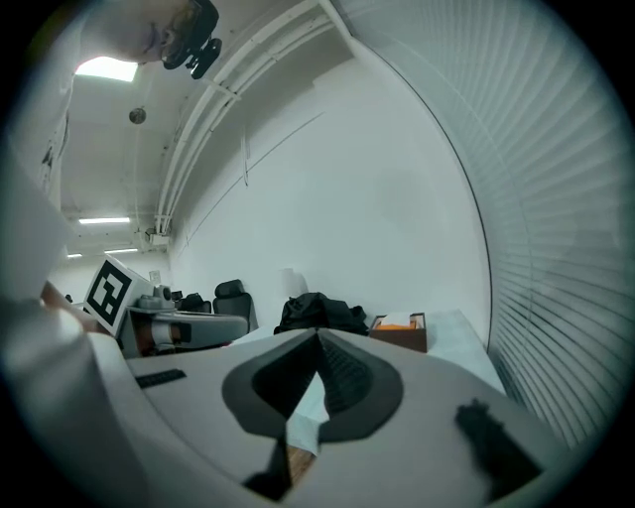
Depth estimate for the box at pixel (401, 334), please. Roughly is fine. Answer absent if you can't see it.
441 mm

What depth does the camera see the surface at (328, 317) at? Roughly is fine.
697 mm

